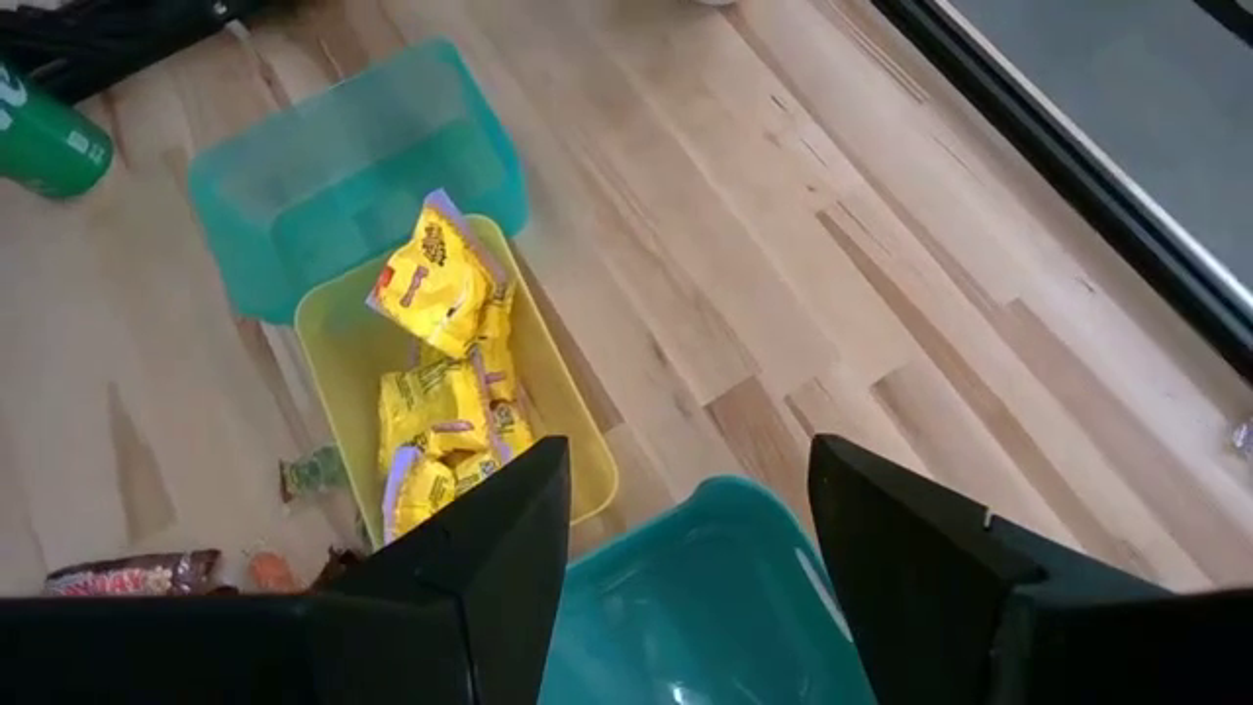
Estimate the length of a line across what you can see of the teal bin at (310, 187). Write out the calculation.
True size ≈ 19.1 cm
Edge pixels: (207, 242), (500, 125)
Size in the image = √((500 − 207)² + (242 − 125)²) = 315 px
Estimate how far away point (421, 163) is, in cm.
45.7
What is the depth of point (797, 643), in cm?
34.1
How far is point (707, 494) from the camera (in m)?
0.31
